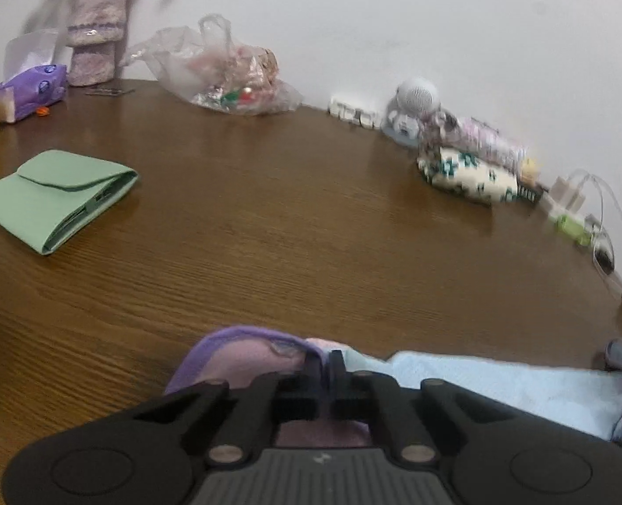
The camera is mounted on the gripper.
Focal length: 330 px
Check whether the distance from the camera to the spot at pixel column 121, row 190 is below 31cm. Yes.
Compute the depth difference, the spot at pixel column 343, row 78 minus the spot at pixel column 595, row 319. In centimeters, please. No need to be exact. 27cm.
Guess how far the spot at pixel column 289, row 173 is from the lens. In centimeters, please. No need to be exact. 35cm.
